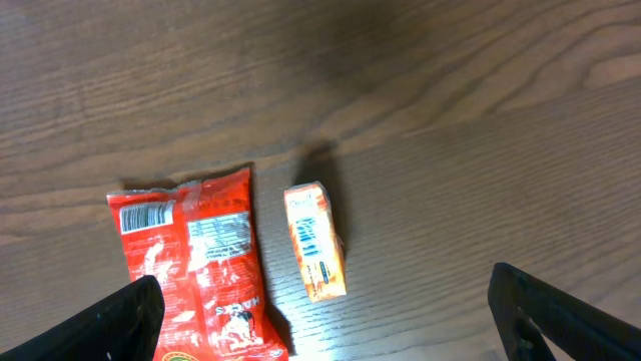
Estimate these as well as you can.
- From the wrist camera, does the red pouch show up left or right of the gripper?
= left
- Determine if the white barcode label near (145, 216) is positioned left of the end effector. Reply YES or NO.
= YES
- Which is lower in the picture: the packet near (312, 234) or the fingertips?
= the fingertips
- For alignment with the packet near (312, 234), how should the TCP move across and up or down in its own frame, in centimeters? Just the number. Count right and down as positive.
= [-0.4, 4.7]
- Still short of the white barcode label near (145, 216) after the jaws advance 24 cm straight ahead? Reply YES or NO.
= NO
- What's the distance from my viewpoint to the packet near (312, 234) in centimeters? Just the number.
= 20.8
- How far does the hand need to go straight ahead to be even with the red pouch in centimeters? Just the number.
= 12.5
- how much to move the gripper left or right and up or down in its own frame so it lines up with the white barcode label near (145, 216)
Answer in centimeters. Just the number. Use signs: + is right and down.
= [-12.6, 5.1]
